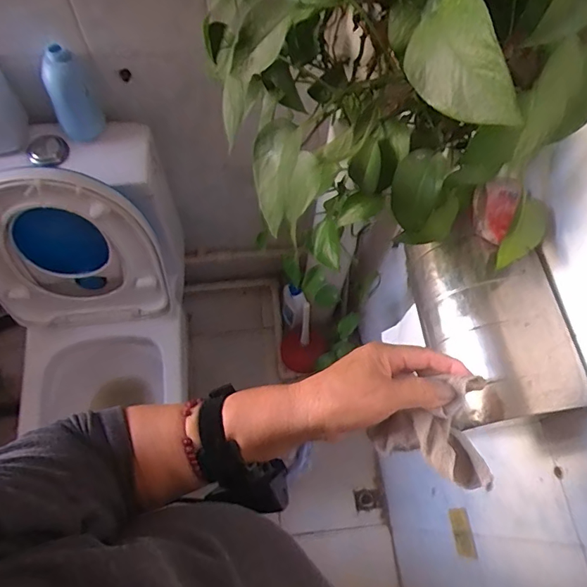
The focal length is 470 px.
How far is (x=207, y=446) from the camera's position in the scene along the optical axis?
0.388 metres

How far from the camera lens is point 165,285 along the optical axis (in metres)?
1.026

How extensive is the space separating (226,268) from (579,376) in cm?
111.1

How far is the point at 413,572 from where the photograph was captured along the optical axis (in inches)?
44.59

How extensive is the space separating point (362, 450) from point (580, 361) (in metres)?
0.944

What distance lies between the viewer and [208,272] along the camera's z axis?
145.9cm

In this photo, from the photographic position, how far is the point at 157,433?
0.389m

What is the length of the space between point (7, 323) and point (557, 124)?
62.44 inches

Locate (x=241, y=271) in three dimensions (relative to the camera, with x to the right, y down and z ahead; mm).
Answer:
(-161, -69, 1476)

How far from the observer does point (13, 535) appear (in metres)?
0.225

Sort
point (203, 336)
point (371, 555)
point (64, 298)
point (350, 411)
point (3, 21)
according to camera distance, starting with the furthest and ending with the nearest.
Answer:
1. point (203, 336)
2. point (371, 555)
3. point (64, 298)
4. point (3, 21)
5. point (350, 411)

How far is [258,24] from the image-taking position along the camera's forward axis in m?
0.374

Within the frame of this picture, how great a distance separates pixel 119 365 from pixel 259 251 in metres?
0.497

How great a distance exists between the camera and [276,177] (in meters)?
0.404

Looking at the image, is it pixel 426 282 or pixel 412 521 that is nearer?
pixel 426 282

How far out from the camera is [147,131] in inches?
34.81

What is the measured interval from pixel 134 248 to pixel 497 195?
65.8 cm

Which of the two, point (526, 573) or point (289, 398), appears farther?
point (526, 573)

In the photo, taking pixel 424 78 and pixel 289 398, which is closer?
pixel 424 78

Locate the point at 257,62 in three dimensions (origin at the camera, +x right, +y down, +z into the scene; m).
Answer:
(-0.030, -0.191, 0.393)

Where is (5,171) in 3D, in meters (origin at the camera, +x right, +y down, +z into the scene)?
(-0.479, -0.203, 0.789)

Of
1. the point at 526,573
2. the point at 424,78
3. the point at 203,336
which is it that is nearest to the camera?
the point at 424,78

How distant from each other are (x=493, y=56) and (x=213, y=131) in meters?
0.796
